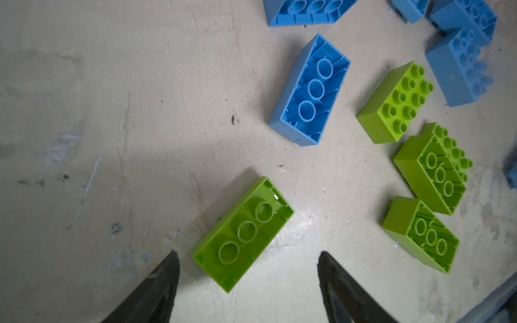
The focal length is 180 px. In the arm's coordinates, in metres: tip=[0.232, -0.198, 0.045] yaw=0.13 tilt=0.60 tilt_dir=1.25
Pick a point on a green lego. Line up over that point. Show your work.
Green lego: at (229, 250)
Spot straight below the gripper: (236, 243)
Offset right in the picture ≈ -0.006 m
Offset up in the picture ≈ -0.004 m
Picture right, in the arm's axes = (cos(yaw), sin(yaw)) = (cos(0.13), sin(0.13)) = (0.992, 0.130)
Picture up, in the arm's axes = (-sin(yaw), cos(yaw)) = (-0.130, 0.992)
Move = offset right * picture right + offset up * picture up = -0.006 * (0.992, 0.130) + (-0.004) * (-0.130, 0.992) = (-0.005, -0.005) m
Goal = tip + move = (0.232, -0.198) + (-0.005, -0.005) = (0.227, -0.203) m
Length of the move = sqrt((-0.005)^2 + (-0.005)^2) = 0.007 m
Lined up to begin with (within 0.02 m)? 0.007 < 0.02, so yes
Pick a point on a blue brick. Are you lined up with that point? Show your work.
Blue brick: at (311, 91)
Spot straight below the gripper: (236, 243)
Offset right in the picture ≈ 0.052 m
Offset up in the picture ≈ 0.095 m
Picture right, in the arm's axes = (cos(yaw), sin(yaw)) = (cos(0.13), sin(0.13)) = (0.992, 0.130)
Picture up, in the arm's axes = (-sin(yaw), cos(yaw)) = (-0.130, 0.992)
Move = offset right * picture right + offset up * picture up = 0.052 * (0.992, 0.130) + 0.095 * (-0.130, 0.992) = (0.039, 0.101) m
Goal = tip + move = (0.232, -0.198) + (0.039, 0.101) = (0.271, -0.097) m
Length of the move = sqrt(0.039^2 + 0.101^2) = 0.108 m
Lined up (within 0.02 m)? 0.108 >= 0.02, so no
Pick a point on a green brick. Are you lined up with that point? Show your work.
Green brick: at (412, 223)
Spot straight below the gripper: (236, 243)
Offset right in the picture ≈ 0.147 m
Offset up in the picture ≈ 0.001 m
Picture right, in the arm's axes = (cos(yaw), sin(yaw)) = (cos(0.13), sin(0.13)) = (0.992, 0.130)
Picture up, in the arm's axes = (-sin(yaw), cos(yaw)) = (-0.130, 0.992)
Move = offset right * picture right + offset up * picture up = 0.147 * (0.992, 0.130) + 0.001 * (-0.130, 0.992) = (0.146, 0.020) m
Goal = tip + move = (0.232, -0.198) + (0.146, 0.020) = (0.378, -0.178) m
Length of the move = sqrt(0.146^2 + 0.020^2) = 0.147 m
Lined up (within 0.02 m)? 0.147 >= 0.02, so no
